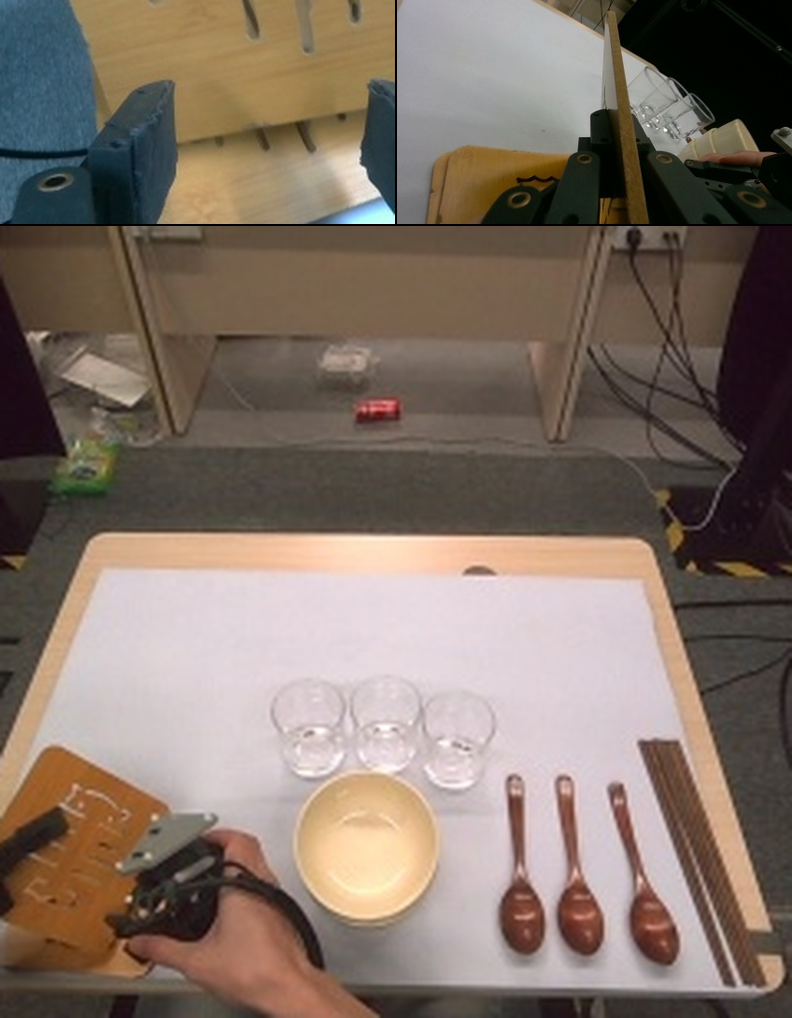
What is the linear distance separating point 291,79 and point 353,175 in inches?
2.05

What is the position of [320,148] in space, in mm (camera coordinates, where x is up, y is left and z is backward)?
(-13, -44, -134)

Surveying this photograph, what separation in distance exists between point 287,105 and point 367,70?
0.022 m

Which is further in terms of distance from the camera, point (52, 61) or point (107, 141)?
point (52, 61)

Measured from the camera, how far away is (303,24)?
3.55 inches

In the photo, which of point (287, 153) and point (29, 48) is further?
point (29, 48)

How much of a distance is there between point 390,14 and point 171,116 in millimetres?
64

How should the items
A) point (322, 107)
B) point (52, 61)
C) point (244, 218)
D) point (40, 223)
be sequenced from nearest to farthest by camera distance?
point (40, 223)
point (322, 107)
point (244, 218)
point (52, 61)

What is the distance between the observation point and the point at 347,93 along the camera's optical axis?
96 millimetres

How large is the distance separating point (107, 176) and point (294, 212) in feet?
0.221

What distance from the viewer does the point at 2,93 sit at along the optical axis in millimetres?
1173

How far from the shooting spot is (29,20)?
129.7 cm

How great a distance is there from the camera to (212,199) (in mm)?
136

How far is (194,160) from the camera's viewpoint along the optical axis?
0.471 ft

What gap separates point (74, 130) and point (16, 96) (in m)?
0.230

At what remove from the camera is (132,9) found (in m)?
0.096

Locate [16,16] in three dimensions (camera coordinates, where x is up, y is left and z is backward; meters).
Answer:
(0.316, 0.590, -1.315)

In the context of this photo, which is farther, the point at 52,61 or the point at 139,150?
the point at 52,61

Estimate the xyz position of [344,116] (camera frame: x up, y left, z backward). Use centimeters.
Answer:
(-0.2, -5.4, -13.8)

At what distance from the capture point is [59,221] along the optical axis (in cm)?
7.4

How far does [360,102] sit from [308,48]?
2.2cm

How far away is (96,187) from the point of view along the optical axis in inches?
3.51

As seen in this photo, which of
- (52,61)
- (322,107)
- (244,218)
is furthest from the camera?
(52,61)
